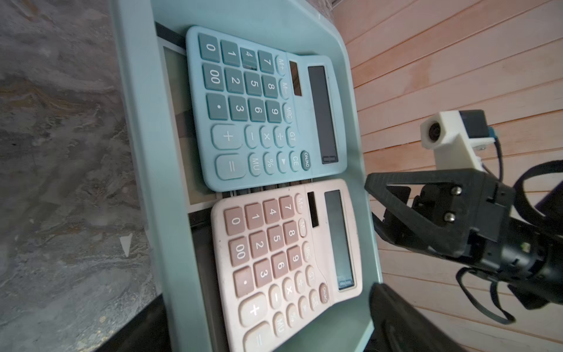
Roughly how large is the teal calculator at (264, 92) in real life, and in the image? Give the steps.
True size ≈ 10.5 cm
Edges: (258, 44), (277, 183)
Size in pixels = sqrt((277 - 258)^2 + (183 - 44)^2) = 140 px
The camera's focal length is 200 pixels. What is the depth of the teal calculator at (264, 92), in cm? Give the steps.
Depth = focal length * true size / size in pixels = 200 * 10.5 / 140 = 15.0 cm
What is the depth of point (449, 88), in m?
0.45
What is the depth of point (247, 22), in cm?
14.2
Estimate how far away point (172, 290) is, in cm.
7.1
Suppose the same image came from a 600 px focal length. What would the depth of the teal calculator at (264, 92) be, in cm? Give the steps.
Depth = focal length * true size / size in pixels = 600 * 10.5 / 140 = 45.0 cm
